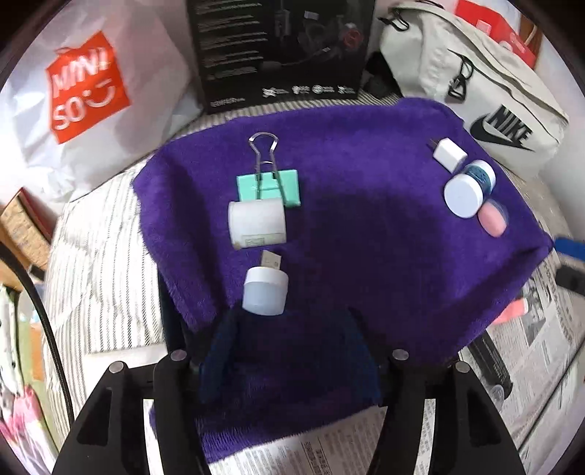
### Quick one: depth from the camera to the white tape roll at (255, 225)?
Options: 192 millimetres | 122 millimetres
122 millimetres

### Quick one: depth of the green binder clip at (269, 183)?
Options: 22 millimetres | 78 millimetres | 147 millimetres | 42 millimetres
147 millimetres

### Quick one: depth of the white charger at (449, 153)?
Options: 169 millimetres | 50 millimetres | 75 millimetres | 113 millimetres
169 millimetres

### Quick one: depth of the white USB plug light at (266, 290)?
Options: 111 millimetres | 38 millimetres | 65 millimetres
111 millimetres

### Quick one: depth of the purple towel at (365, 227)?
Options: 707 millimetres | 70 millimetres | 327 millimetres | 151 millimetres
151 millimetres

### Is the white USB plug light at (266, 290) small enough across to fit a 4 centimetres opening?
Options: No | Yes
Yes

